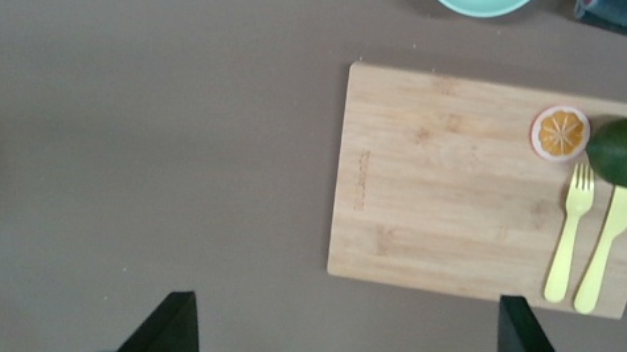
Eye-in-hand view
**Question:** How far are you from the cutting board @ x=450, y=204? Measure from the fingertips. A rough figure will do.
**Answer:** 38 centimetres, roughly.

